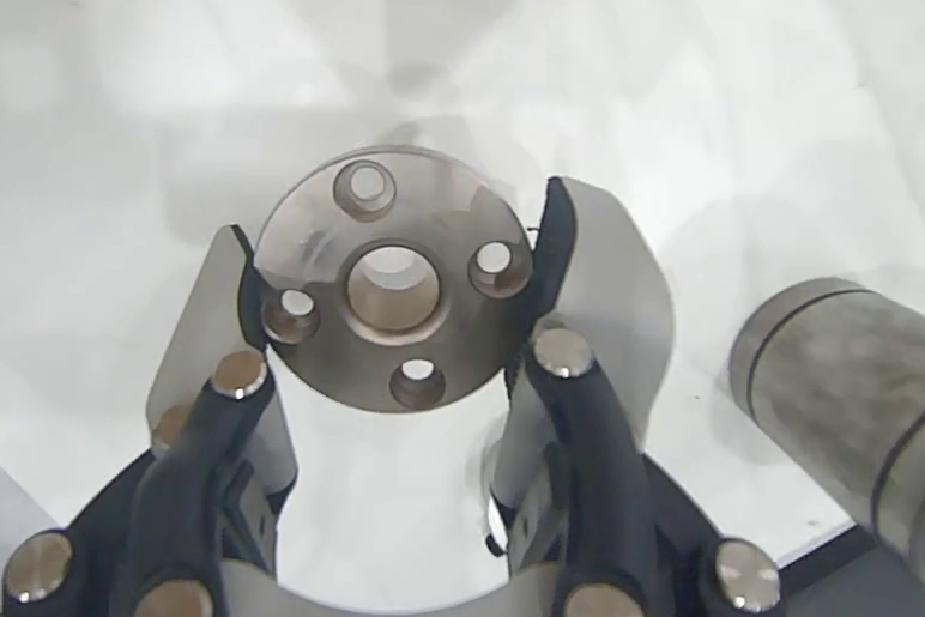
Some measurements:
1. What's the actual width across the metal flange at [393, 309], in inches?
2 in
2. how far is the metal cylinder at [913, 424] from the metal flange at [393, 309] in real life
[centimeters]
11 cm
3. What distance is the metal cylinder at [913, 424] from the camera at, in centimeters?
11 cm
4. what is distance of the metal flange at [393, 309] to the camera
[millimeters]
111 mm
